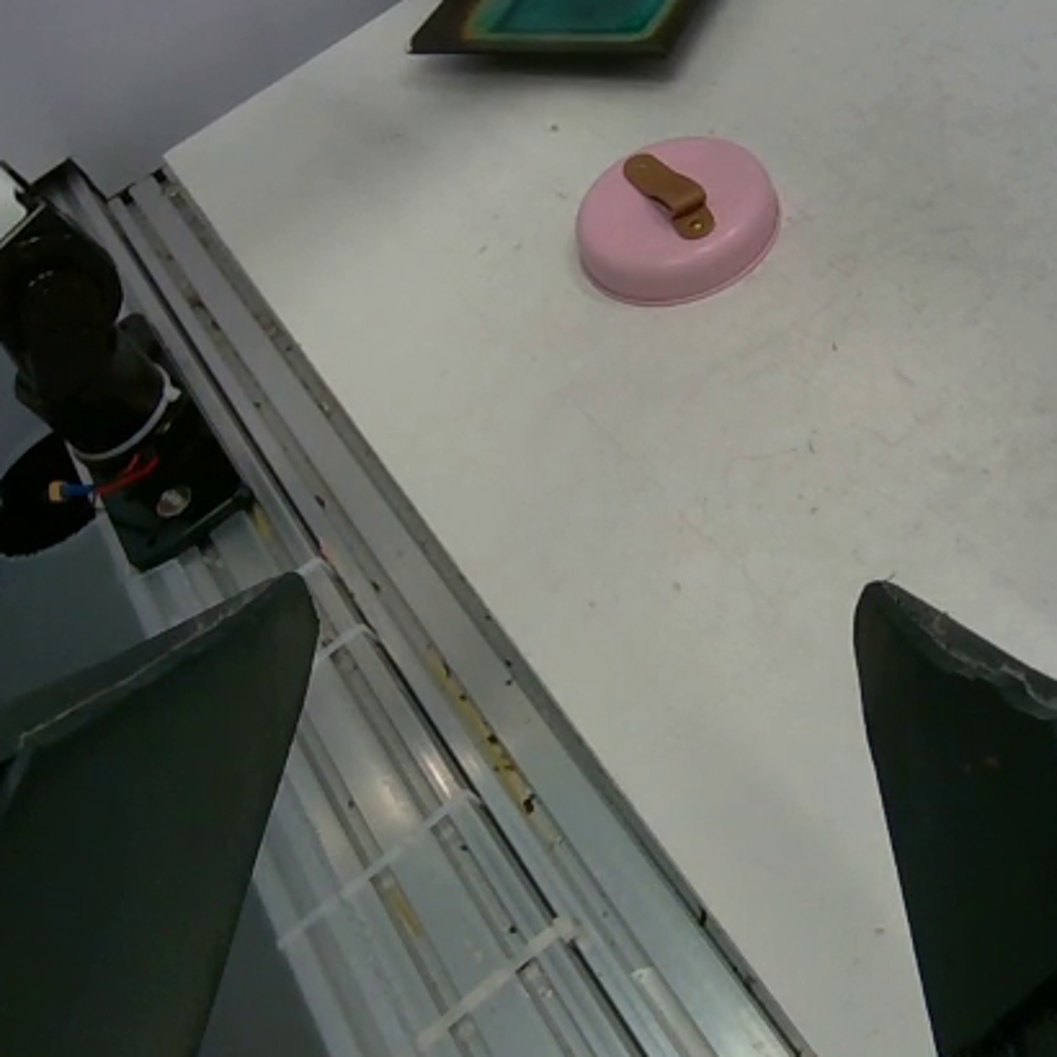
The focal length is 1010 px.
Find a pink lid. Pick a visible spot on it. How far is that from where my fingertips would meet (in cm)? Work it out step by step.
Where the fingertips would meet: at (581, 601), depth ~ 14.9 cm
Pink lid: at (666, 248), depth ~ 51.0 cm
Ahead = object depth - fingertip depth = 51.0 - 14.9 = 36.1 cm
Right of the fingertips ~ 2.7 cm
Down from the fingertips ~ -13.8 cm
Total distance = sqrt(ahead**2 + right**2 + down**2) = sqrt(36.1**2 + 2.7**2 + (-13.8)**2) = 38.7 cm
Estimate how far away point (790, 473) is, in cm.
44.4
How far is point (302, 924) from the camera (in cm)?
39.2
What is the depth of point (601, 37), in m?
0.648
